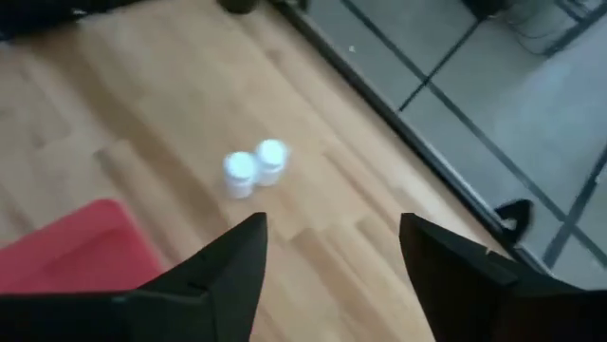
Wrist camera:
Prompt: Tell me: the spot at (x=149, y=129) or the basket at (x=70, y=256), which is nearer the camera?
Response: The basket at (x=70, y=256) sits closer.

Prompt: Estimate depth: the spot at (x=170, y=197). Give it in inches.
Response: 15.8 inches or so.

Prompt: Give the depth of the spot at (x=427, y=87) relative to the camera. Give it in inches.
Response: Around 75.5 inches.

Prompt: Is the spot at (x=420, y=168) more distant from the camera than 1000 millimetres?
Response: no

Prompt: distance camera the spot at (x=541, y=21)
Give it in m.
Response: About 2.391 metres.

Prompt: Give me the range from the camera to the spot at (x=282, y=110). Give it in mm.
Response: 509 millimetres, roughly.

